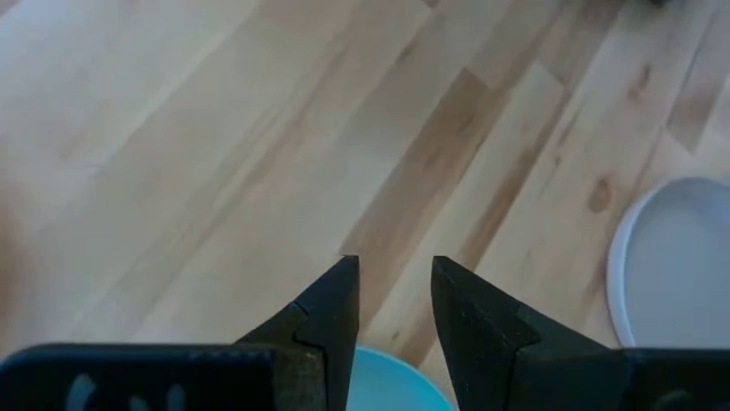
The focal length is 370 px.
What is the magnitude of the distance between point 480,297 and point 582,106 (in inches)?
11.60

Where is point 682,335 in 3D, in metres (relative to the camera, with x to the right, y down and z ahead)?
(0.261, 0.105, 0.302)

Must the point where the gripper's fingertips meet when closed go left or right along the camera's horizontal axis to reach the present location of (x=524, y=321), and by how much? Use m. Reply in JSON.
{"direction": "right", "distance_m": 0.018}

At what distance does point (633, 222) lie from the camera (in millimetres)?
277

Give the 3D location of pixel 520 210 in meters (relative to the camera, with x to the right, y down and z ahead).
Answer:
(0.114, 0.001, 0.275)

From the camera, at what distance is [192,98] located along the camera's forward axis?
0.219m

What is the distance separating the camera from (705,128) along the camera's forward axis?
0.345m

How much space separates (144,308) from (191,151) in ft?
0.299

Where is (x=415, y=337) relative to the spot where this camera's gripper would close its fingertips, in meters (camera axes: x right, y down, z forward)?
(0.021, 0.065, 0.130)

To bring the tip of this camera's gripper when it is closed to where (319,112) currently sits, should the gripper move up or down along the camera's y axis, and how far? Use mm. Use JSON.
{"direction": "up", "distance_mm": 82}

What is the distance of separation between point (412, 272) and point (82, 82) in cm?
22.3

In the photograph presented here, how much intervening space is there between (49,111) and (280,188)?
128 mm

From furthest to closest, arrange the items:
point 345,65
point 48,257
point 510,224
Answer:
point 510,224 > point 345,65 > point 48,257

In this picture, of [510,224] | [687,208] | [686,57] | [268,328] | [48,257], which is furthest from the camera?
[686,57]

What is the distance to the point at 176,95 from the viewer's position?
217 mm

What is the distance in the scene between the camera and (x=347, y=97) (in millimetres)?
247

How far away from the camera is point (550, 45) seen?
0.999 ft

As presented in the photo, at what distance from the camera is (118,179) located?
20.3cm

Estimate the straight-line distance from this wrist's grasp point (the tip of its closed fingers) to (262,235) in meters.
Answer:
0.133

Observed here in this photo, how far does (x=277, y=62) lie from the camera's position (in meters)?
0.237

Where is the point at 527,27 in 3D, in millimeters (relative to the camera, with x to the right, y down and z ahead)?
(131, -148, 300)

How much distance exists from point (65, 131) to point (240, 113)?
9.2 cm

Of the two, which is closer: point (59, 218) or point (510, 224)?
point (59, 218)

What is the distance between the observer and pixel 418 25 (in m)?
0.270

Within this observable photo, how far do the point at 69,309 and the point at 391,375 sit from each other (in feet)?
0.584

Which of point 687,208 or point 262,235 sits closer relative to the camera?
point 262,235

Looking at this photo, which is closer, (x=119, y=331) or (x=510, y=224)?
(x=119, y=331)
